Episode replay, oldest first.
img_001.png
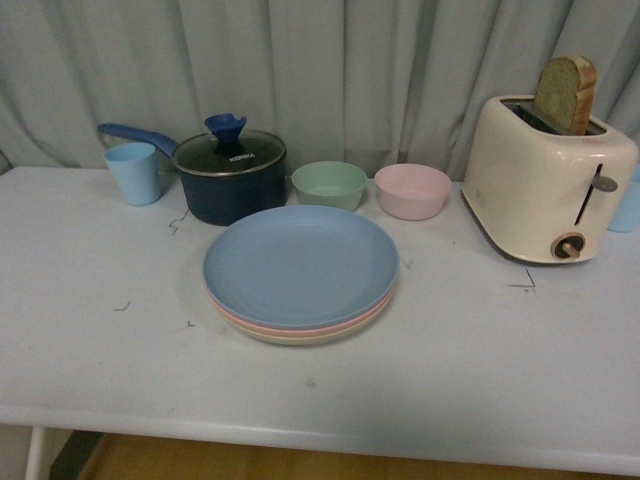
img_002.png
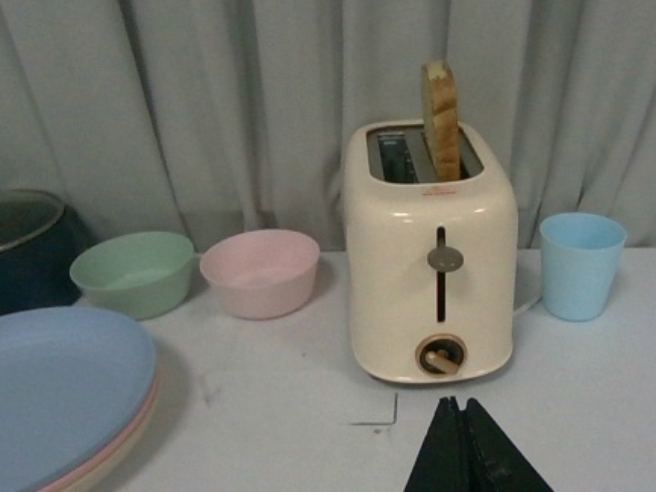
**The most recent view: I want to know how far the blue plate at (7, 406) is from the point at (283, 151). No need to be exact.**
33 cm.

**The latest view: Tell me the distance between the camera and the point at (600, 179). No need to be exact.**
60 cm.

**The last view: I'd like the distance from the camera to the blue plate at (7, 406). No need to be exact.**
49 cm.

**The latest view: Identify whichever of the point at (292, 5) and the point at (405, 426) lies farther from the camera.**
The point at (292, 5).

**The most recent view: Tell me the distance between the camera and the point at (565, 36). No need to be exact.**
55 cm.

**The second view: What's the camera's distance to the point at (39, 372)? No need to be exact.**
52 cm.

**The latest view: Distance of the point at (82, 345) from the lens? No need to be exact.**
54 cm.

